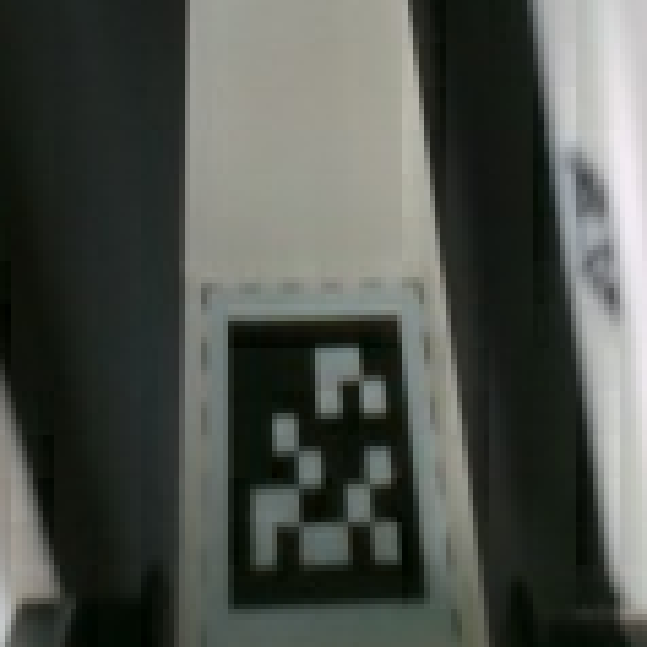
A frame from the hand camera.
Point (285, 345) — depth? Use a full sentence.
The distance between the lens and point (285, 345) is 8.4 cm.

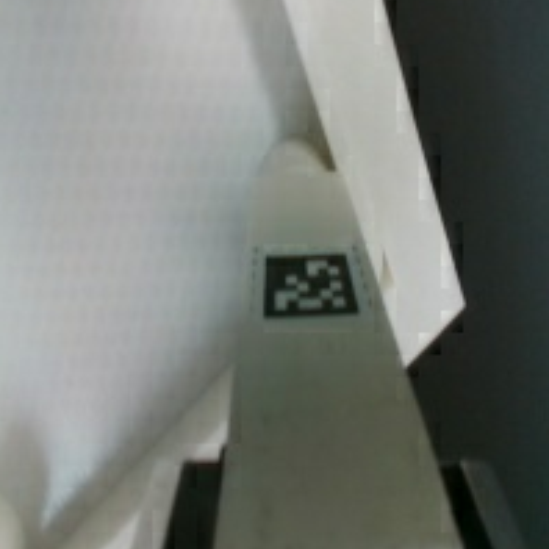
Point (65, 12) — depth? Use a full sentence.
The distance between the lens and point (65, 12) is 16.3 cm.

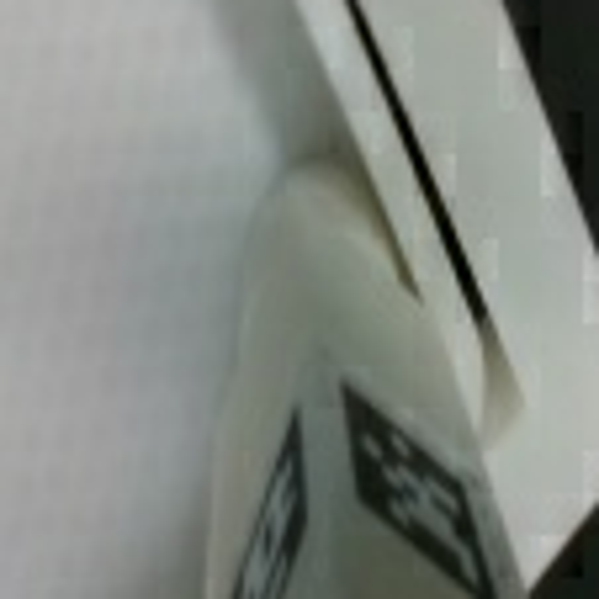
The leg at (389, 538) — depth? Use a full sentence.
The distance between the lens and the leg at (389, 538) is 9.0 cm.

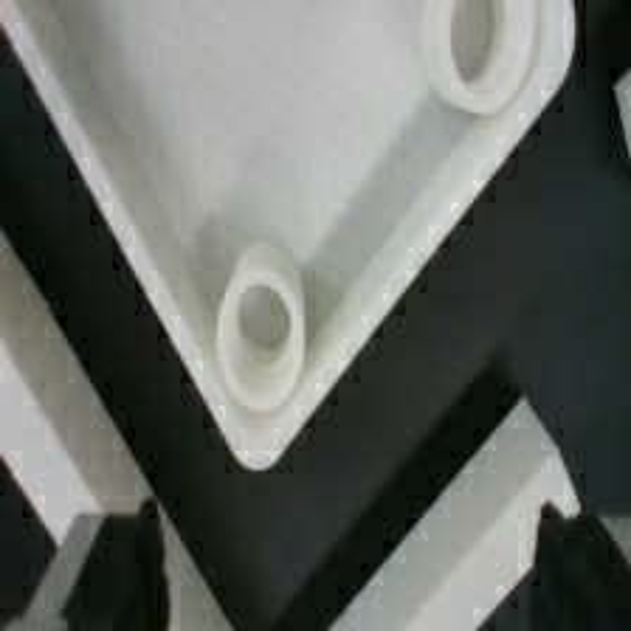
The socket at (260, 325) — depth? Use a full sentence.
The distance between the lens and the socket at (260, 325) is 19.2 cm.

